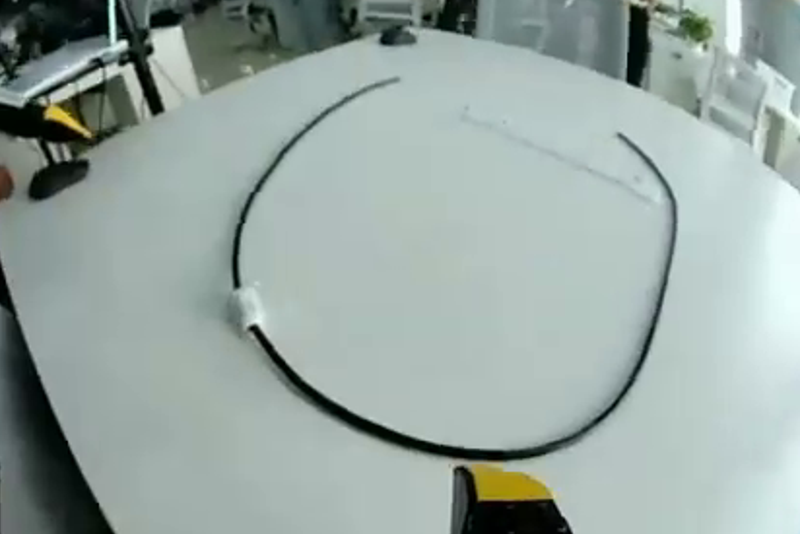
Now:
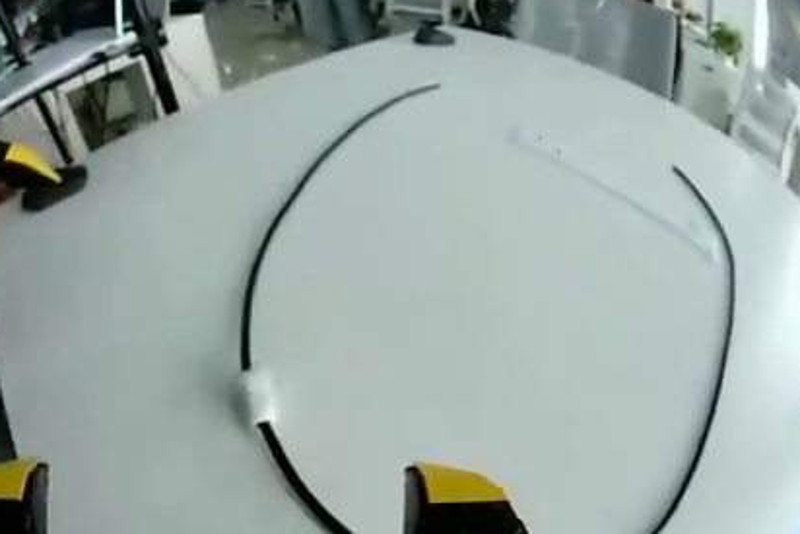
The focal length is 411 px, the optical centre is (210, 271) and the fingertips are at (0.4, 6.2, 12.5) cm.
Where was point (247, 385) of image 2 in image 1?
[238, 298]
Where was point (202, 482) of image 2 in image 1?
[206, 376]
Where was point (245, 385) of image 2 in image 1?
[237, 299]
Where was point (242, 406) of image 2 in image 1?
[235, 317]
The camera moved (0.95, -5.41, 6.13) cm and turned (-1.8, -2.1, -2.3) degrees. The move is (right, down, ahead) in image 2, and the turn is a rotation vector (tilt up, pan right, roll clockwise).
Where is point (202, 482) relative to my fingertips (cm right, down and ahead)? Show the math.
Match in image 1: (206, 376)
Lens distortion: too large to triangulate
Estimated depth ≈ 20.2 cm
Right of the camera ≈ -0.4 cm
Down from the camera ≈ 11.4 cm
Offset = (right, down, depth) − fingertips = (-0.4, 11.4, 20.2) − (0.4, 6.2, 12.5) = (-0.8, 5.2, 7.7) cm
Is that point where the fingertips would close? no
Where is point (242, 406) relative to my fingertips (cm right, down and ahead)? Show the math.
Match in image 1: (235, 317)
Lens distortion: small
With the camera's turn undone = (235, 317) rotated by (1.8, 2.1, 2.3) degrees = (248, 305)
Shift in y = 305 − 406 = -101 px
Pixels from centre = 305 − 271 = 34 px
Depth = (focal length × move down − pixels from centre × move ahead) ÷ shift = (411 × (-5.41) − 34 × 6.13) ÷ (-101) = (-2223.51 − 208.42) ÷ (-101) = -2431.93 ÷ (-101) = 24.1 cm
Right of the camera ≈ 1.9 cm
Down from the camera ≈ 8.2 cm
Offset = (right, down, depth) − fingertips = (1.9, 8.2, 24.1) − (0.4, 6.2, 12.5) = (1.5, 2.0, 11.6) cm
Is that point where the fingertips would close? no
